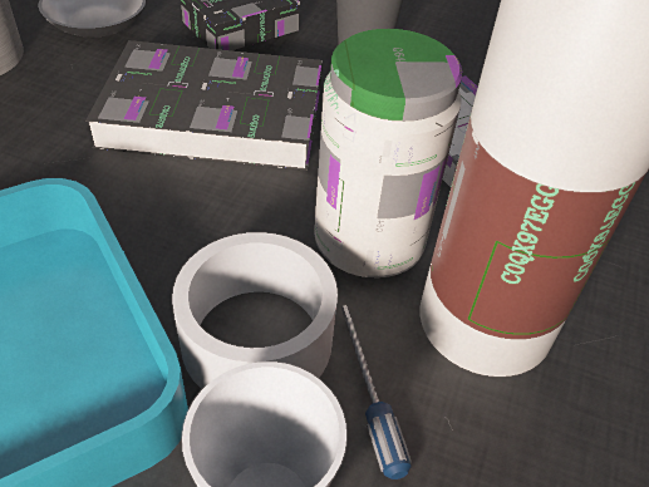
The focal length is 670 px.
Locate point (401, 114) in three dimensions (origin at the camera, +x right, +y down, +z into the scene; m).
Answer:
(0.041, -0.068, 0.356)

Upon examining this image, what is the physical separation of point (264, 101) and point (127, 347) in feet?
0.77

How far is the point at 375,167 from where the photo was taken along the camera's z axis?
380 millimetres

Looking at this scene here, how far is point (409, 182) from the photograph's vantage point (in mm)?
390

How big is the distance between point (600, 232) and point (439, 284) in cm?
10.0

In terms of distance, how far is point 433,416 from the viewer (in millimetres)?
390

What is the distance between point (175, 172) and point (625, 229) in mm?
346

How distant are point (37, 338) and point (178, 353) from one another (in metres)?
0.09

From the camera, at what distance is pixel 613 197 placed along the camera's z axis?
0.30 metres

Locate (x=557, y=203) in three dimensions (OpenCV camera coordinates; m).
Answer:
(0.106, -0.018, 0.303)

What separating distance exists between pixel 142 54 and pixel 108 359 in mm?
291

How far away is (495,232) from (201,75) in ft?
1.06

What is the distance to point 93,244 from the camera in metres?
0.46

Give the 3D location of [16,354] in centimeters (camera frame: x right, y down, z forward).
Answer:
(-18.1, 6.6, 39.9)

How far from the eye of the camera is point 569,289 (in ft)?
1.16

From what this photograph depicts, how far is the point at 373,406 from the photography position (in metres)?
0.38

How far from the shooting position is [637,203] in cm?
52.5

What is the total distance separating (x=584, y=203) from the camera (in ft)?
0.99
